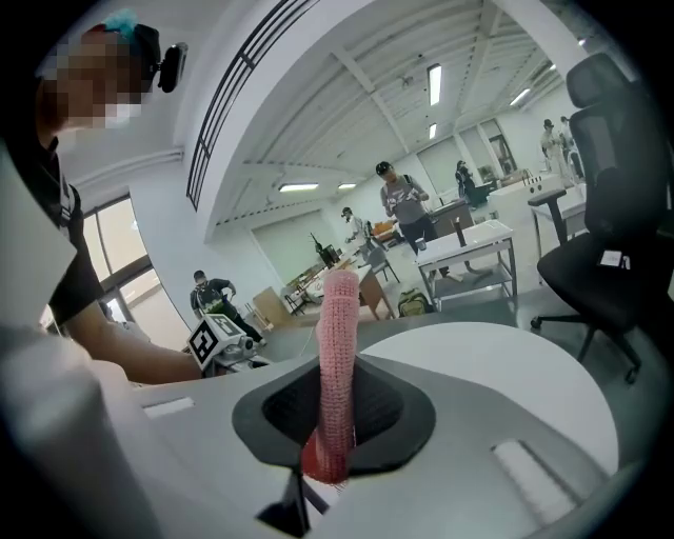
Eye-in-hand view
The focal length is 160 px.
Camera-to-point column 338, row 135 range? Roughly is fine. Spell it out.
two hundred forty-four centimetres
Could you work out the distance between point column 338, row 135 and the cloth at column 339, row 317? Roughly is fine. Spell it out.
three hundred fifty-five centimetres
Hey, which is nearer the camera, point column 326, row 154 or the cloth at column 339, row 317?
the cloth at column 339, row 317
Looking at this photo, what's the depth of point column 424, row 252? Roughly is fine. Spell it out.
one hundred twenty centimetres
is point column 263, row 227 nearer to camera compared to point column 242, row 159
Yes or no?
no
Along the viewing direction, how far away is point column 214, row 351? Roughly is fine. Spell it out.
nineteen centimetres
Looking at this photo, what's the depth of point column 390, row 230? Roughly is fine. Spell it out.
six hundred thirteen centimetres
